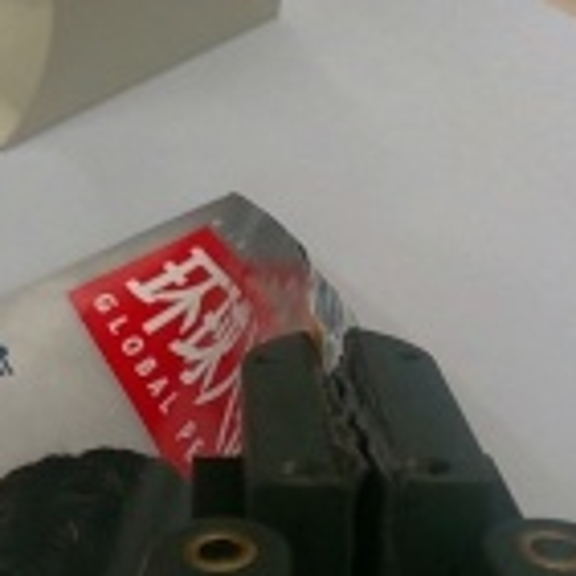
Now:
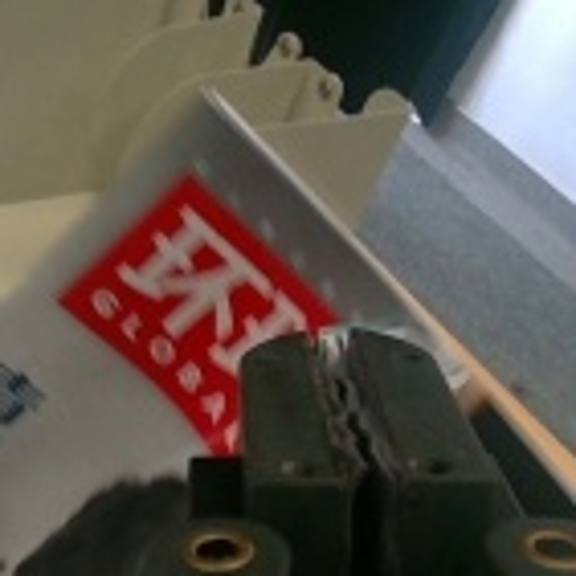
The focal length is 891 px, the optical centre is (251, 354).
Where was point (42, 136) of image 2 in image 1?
out of view
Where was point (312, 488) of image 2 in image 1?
on the gripper
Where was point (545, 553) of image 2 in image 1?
on the gripper
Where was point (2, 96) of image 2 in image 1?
out of view
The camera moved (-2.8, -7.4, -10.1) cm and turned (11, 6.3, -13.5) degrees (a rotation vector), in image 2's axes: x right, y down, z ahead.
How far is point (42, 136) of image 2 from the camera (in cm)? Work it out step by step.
In image 1: out of view, so can't triangulate
Depth ≈ 49.6 cm
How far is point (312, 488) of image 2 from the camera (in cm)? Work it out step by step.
In image 1: it moves with the camera, so can't triangulate
Depth ≈ 8.1 cm
